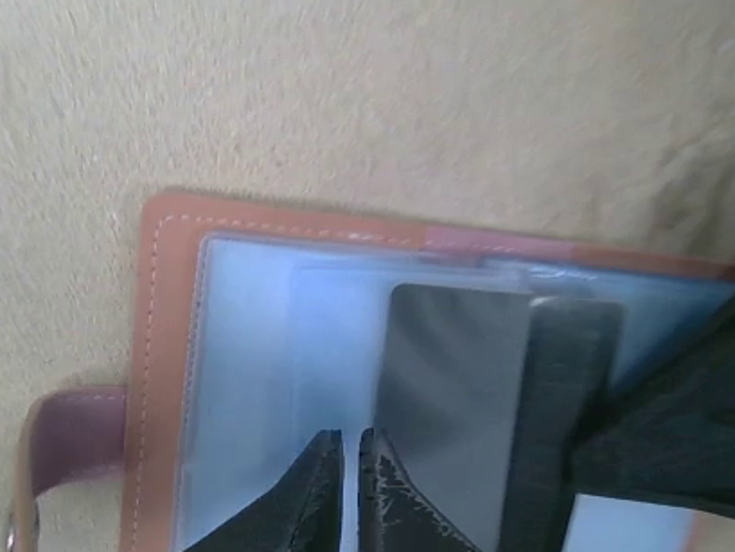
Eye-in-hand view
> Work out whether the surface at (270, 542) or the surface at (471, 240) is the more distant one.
surface at (471, 240)
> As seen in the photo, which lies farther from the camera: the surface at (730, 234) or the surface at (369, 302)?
surface at (730, 234)
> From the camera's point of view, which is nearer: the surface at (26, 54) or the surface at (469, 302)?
surface at (26, 54)
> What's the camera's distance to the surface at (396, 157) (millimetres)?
156
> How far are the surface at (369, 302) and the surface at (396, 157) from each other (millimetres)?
33
